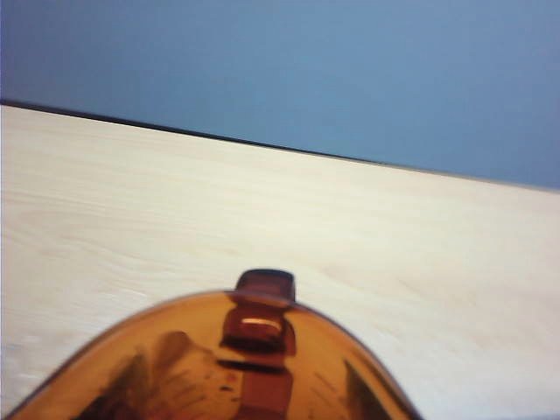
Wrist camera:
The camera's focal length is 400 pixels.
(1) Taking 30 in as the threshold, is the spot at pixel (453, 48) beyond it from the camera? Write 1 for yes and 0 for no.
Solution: 0
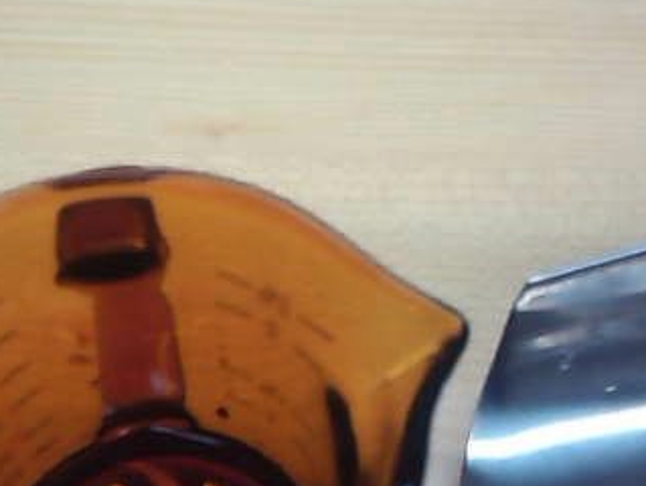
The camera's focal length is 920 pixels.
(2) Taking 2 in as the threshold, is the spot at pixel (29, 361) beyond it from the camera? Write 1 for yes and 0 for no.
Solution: 1
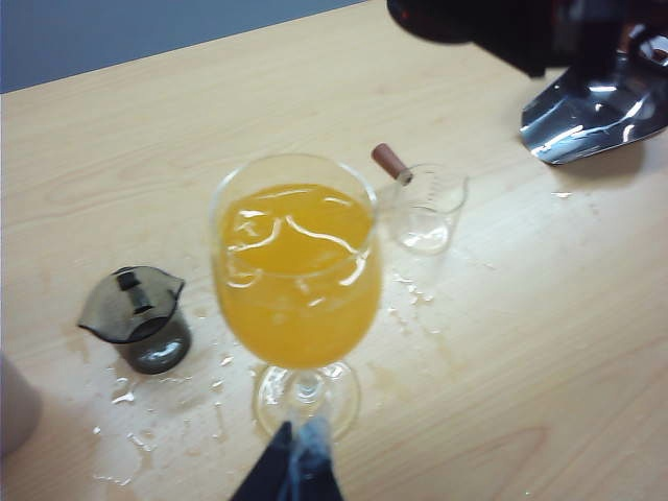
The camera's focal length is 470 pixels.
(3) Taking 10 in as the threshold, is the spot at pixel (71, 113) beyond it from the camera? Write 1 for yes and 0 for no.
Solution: 1
